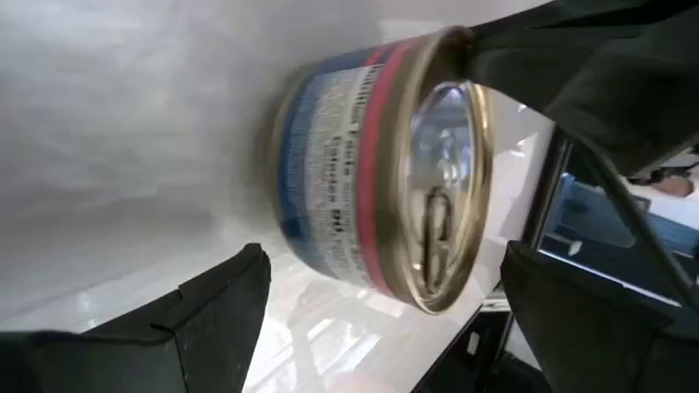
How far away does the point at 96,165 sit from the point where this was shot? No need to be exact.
Its depth is about 3 inches.
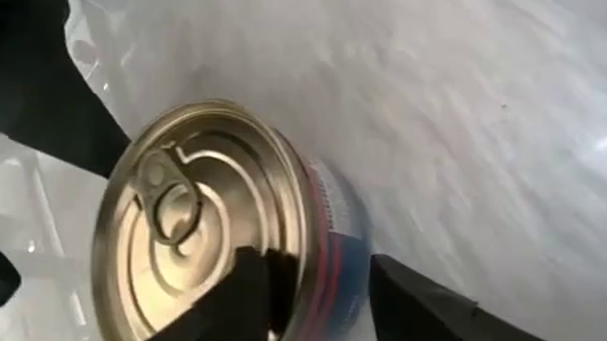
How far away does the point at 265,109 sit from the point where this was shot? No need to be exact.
Its depth is about 7 inches.
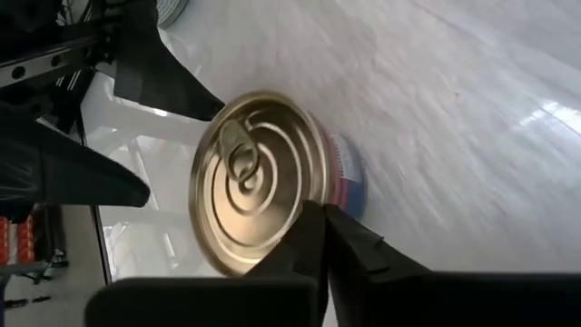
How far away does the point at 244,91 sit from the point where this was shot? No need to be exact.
Its depth is about 8 inches.
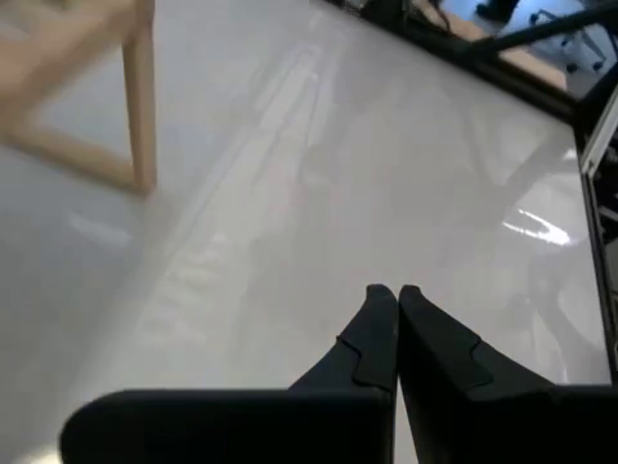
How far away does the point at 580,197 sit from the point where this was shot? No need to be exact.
Its depth is about 22 inches.
